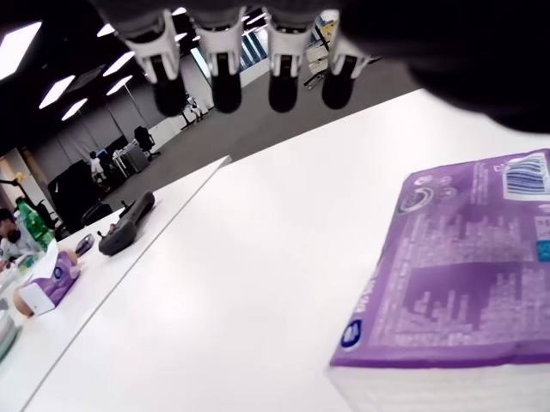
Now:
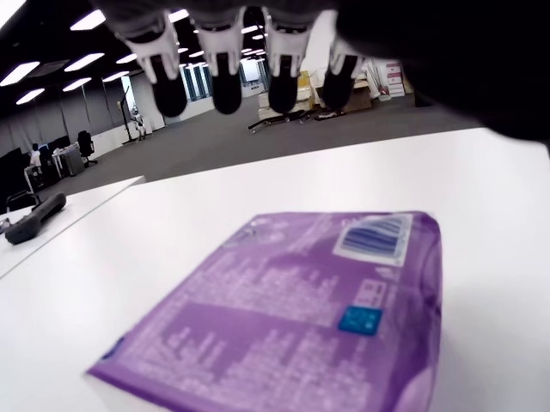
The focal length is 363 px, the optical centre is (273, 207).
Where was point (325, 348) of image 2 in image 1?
[538, 278]
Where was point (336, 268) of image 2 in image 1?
[512, 211]
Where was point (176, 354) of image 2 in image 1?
[430, 318]
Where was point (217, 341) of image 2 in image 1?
[460, 295]
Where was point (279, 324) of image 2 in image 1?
[500, 267]
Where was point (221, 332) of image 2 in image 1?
[459, 287]
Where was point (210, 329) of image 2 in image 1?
[447, 287]
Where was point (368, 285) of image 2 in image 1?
[539, 221]
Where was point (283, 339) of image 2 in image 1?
[509, 279]
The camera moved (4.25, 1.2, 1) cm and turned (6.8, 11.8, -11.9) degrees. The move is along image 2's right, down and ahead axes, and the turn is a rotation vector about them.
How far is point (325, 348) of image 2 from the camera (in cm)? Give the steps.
Same point in image 1: (538, 278)
Lens distortion: too large to triangulate
Depth: about 8.1 cm
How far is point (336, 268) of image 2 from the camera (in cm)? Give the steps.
Same point in image 1: (512, 211)
Lens distortion: too large to triangulate
Depth: about 11.5 cm
